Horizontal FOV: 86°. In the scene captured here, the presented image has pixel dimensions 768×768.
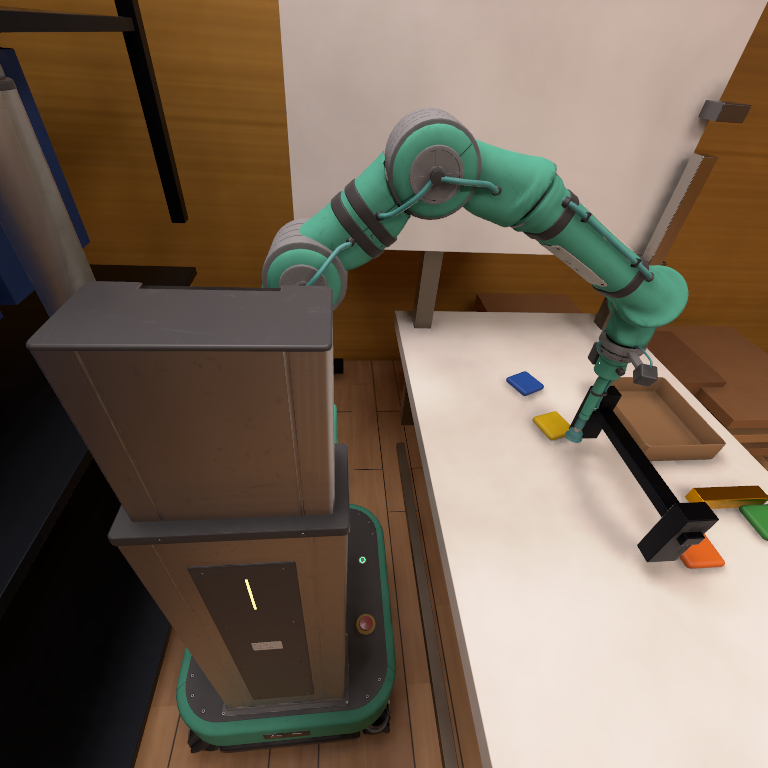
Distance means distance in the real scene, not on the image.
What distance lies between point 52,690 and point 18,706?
0.069 m

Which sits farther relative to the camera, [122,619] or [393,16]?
[122,619]

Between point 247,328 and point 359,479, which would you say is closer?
point 247,328

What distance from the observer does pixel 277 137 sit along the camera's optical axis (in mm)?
1567

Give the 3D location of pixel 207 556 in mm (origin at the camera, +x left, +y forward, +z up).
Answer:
(200, 467, -195)

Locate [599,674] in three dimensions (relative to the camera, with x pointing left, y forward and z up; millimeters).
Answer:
(-293, 561, -395)

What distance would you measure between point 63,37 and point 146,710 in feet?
6.571

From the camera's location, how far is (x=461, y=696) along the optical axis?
1.147m

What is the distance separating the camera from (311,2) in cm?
68.3

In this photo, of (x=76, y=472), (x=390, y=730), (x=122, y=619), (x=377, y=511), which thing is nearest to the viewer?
(x=76, y=472)

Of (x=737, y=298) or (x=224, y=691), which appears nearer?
(x=224, y=691)

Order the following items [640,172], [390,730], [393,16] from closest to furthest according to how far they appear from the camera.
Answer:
1. [393,16]
2. [640,172]
3. [390,730]

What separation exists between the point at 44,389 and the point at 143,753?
91.5cm

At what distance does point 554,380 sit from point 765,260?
1.942 meters

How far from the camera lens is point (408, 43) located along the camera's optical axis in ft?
2.391

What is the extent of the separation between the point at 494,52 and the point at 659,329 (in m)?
1.904

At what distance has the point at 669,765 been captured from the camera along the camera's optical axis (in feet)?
1.621

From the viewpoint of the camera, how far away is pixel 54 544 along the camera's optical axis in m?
1.316

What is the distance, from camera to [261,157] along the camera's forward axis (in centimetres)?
160.5

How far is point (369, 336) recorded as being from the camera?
2.191 m

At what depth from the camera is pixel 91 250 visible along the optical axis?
1.776m

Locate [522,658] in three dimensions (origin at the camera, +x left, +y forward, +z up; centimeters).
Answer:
(-19.1, 57.0, -37.9)

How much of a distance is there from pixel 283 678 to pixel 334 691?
0.156 metres
